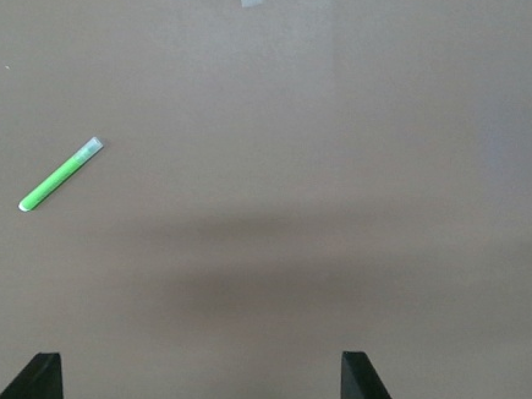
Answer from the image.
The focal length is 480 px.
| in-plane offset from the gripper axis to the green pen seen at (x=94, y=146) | 15.7 centimetres to the left / 7.0 centimetres up |
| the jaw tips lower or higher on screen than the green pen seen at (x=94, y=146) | lower |
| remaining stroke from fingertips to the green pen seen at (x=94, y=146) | 41.5 centimetres |
